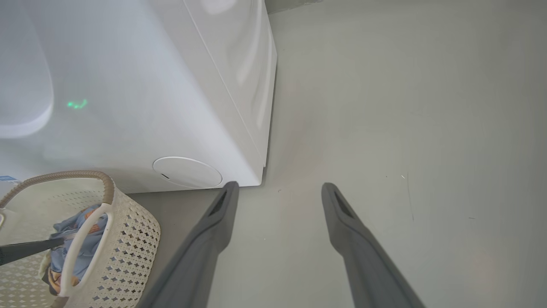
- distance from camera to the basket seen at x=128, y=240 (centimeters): 30.4
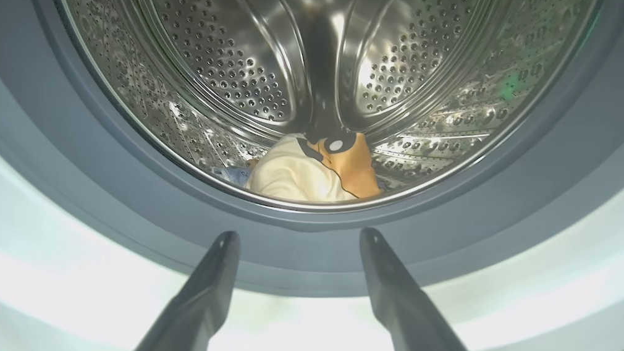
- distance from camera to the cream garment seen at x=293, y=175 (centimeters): 31.4
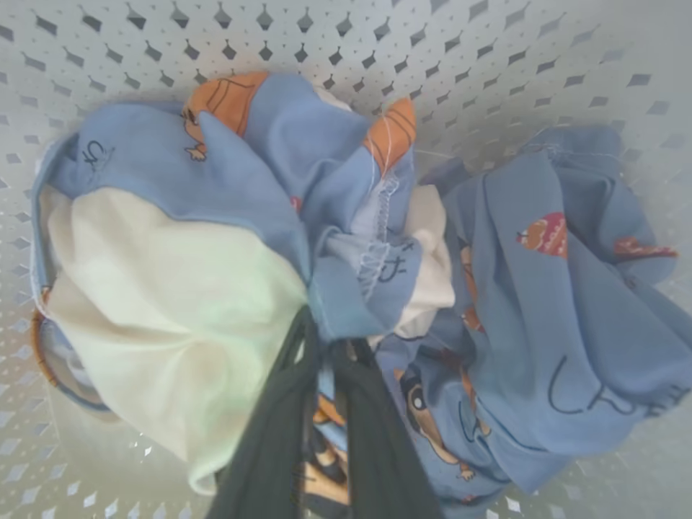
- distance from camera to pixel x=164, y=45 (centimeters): 10.3
